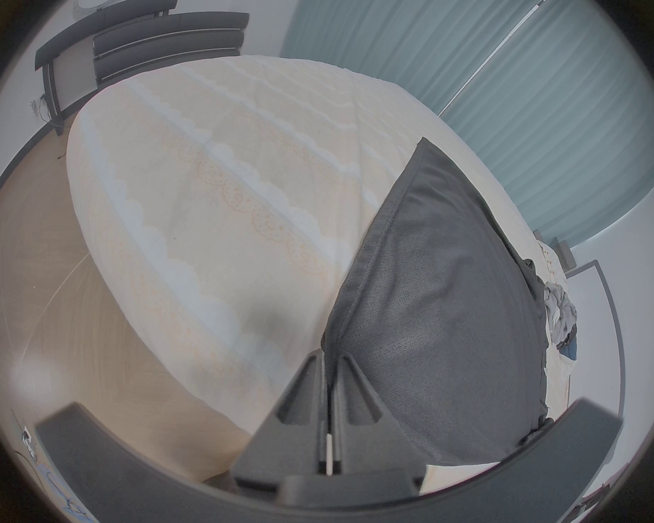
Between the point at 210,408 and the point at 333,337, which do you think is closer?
the point at 210,408

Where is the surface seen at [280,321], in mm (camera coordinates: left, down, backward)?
(25, 31, -92)

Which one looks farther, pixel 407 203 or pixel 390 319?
pixel 407 203

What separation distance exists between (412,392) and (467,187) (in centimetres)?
40.0

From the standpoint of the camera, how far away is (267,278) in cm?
9.8

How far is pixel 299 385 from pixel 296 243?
7.8cm

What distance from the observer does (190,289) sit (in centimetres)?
8.0

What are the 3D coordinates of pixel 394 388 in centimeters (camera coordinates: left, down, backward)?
(-4.9, 9.2, -11.2)

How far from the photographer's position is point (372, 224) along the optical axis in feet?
0.495

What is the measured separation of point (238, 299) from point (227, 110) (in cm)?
18.5

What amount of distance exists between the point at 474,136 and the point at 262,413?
177.6 centimetres

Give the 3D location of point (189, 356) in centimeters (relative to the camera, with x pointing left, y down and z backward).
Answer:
(6.9, 4.8, -7.2)

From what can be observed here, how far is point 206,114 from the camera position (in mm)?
123

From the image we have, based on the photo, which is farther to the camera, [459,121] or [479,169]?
[459,121]

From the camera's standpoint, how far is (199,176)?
0.101 m

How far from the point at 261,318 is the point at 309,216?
7.2 cm

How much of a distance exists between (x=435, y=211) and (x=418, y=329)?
160 millimetres

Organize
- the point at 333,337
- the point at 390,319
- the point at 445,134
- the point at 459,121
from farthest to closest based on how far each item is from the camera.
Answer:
the point at 459,121 → the point at 445,134 → the point at 390,319 → the point at 333,337

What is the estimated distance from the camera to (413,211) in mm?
193

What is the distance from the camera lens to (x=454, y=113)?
3.097ft

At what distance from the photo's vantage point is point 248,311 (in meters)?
0.088

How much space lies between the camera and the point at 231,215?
10.2 centimetres

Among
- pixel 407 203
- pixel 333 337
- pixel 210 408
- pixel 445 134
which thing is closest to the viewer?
pixel 210 408
